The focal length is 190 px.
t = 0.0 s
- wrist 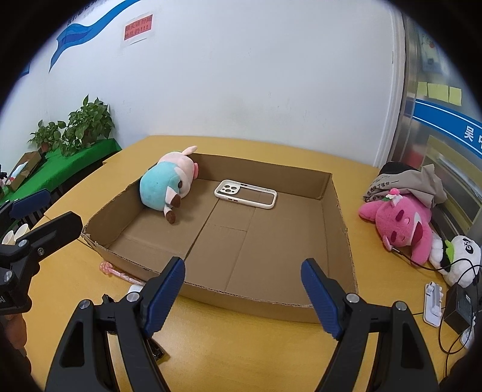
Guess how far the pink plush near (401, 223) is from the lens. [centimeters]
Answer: 29.8 cm
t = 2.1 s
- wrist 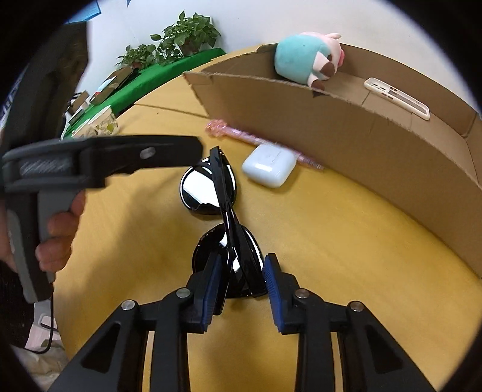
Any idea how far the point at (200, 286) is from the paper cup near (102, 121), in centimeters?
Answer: 44.4 cm
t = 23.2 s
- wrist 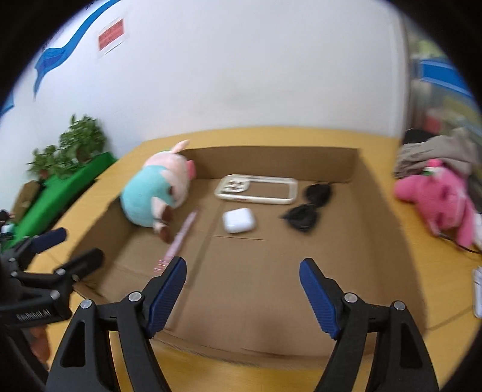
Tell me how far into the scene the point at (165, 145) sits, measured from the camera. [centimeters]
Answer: 75.7 cm
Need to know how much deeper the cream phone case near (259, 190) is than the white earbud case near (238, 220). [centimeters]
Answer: 8.0 cm
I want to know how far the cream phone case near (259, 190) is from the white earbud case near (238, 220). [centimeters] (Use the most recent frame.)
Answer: 10.5 cm
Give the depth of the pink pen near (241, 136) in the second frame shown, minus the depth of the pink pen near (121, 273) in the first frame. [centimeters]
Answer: -5.5 cm
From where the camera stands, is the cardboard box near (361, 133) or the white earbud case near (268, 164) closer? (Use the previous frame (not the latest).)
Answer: the cardboard box
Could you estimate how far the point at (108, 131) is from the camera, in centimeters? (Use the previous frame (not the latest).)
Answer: 32.7 cm
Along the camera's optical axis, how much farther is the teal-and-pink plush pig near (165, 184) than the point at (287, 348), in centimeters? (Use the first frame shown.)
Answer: 15.5 cm
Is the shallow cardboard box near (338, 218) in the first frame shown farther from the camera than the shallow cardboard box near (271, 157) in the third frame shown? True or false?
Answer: false
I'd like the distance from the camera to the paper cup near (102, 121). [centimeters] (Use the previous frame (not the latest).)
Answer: 30.1 cm
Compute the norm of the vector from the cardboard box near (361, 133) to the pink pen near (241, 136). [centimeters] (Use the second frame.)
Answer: 13.5 cm
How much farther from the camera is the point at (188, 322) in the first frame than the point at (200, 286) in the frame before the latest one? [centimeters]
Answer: 13.9 cm
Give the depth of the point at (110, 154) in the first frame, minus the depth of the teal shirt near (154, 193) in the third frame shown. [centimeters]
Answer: 77.6 cm
